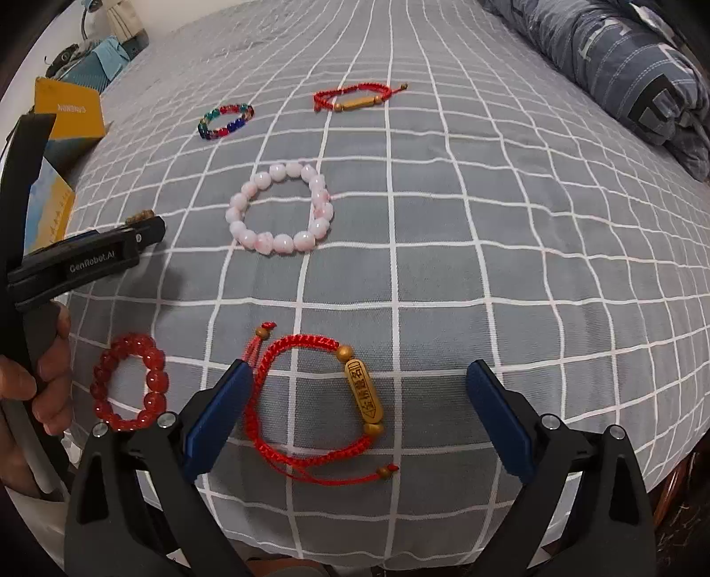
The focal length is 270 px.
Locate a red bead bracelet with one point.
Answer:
(129,383)

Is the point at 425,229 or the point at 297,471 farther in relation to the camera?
the point at 425,229

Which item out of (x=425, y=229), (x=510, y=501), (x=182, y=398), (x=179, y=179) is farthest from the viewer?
(x=179, y=179)

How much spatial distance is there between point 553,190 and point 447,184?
0.093 meters

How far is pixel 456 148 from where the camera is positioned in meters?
0.181

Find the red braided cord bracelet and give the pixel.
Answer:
(313,405)

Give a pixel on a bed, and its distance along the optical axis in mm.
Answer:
(488, 275), 140 mm

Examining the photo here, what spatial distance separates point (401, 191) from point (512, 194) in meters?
0.081

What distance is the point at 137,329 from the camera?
0.427 ft

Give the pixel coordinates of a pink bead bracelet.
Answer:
(281, 209)

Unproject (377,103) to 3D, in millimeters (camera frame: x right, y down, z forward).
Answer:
(13, -168, 207)

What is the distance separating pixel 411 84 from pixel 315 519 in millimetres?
360

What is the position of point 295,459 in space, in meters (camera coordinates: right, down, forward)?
(-0.031, 0.077, 0.104)

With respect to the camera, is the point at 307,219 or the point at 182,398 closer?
the point at 182,398

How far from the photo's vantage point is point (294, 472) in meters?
0.102

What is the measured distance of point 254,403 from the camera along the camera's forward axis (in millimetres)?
115

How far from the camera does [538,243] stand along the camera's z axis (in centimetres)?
14.9

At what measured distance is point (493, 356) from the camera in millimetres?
120

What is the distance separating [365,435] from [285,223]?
0.409 feet

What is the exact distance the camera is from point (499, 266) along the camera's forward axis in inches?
5.59

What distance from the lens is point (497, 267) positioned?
14.1 cm
